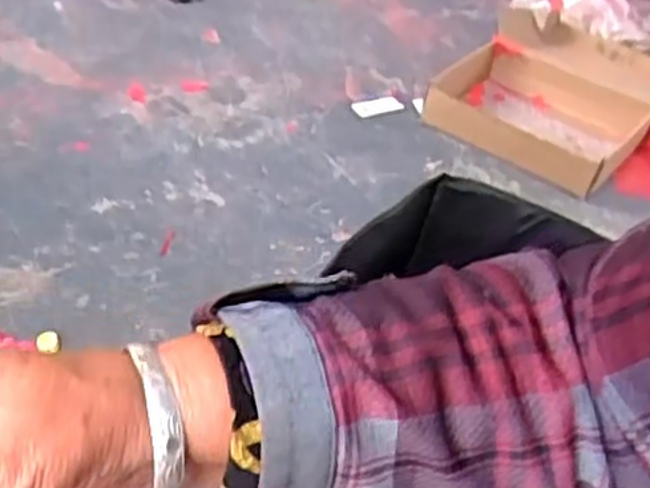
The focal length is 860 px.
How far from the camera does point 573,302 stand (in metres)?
0.37

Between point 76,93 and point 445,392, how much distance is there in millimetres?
1368

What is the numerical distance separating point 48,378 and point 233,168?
3.784ft

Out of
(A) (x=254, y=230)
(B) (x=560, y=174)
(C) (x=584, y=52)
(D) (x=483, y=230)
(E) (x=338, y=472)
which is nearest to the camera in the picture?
(E) (x=338, y=472)

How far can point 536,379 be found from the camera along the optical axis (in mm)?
350

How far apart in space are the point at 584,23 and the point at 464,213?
1.08 meters

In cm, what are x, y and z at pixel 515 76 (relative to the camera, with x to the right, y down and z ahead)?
(36.6, -32.6, 173.3)

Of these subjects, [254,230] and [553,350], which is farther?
[254,230]

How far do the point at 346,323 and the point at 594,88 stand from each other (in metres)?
1.55

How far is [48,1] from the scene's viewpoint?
1798 mm

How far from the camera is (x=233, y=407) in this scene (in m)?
0.30

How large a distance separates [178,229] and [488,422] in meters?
0.96

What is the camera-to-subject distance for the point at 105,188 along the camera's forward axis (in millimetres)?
1314

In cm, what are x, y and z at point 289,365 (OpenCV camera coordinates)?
(-1.3, 4.4, 31.0)

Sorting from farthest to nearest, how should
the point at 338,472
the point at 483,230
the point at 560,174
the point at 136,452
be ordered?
the point at 560,174 > the point at 483,230 > the point at 338,472 > the point at 136,452

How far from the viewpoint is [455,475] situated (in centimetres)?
33.7

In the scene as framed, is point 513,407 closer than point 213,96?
Yes

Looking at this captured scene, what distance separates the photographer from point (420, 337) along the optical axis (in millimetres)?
341

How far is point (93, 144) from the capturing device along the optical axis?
1403 millimetres

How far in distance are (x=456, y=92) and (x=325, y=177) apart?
1.307 ft

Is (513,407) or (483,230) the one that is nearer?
(513,407)

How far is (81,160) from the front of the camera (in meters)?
1.36

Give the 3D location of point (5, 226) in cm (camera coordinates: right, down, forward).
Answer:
(-46.1, -2.5, 120.4)
